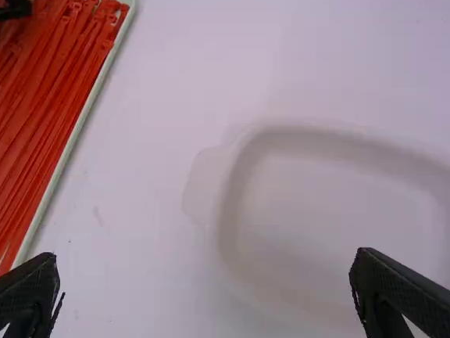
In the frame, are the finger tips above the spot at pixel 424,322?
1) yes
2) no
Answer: 1
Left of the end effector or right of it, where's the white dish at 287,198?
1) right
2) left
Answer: 1
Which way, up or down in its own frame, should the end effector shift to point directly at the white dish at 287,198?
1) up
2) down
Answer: 2
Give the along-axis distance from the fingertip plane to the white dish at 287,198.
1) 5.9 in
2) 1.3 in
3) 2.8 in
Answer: 1
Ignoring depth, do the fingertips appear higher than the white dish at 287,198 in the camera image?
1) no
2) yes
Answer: 1
